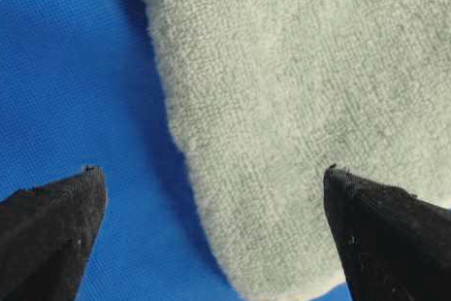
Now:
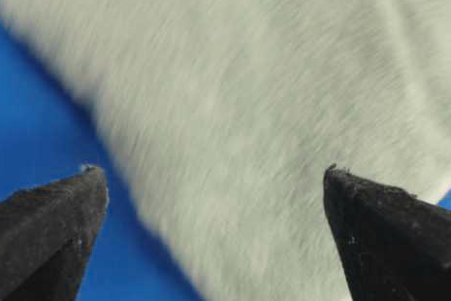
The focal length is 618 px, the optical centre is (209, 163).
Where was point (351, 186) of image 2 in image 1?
on the gripper
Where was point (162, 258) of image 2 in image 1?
[169, 180]
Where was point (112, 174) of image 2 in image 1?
[146, 79]
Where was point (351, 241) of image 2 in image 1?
on the gripper
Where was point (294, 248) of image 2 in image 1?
[308, 209]
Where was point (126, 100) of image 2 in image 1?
[190, 8]
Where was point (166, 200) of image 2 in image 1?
[200, 123]
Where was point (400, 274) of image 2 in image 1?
on the gripper
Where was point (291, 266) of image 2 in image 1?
[300, 226]
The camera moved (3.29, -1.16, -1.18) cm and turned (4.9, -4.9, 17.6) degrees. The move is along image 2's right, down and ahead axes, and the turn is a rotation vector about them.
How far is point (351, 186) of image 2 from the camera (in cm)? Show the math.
Same point in image 1: it moves with the camera, so can't triangulate
Estimated depth ~ 14.2 cm
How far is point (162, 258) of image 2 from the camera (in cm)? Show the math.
Same point in image 1: (169, 180)
Lens distortion: small
Corrected for the turn = (169, 180) rotated by (-4.9, 4.9, -17.6) degrees = (236, 236)
Disparity in x = 236 - 162 = 74 px
Pixels from centre = 236 - 209 = 27 px
Depth = (focal length * move right - pixels from centre * move ahead) / disparity = (618 * 3.29 - 27 * (-1.18)) / 74 = (2033.22 - (-31.86)) / 74 = 2065.08 / 74 = 27.9 cm
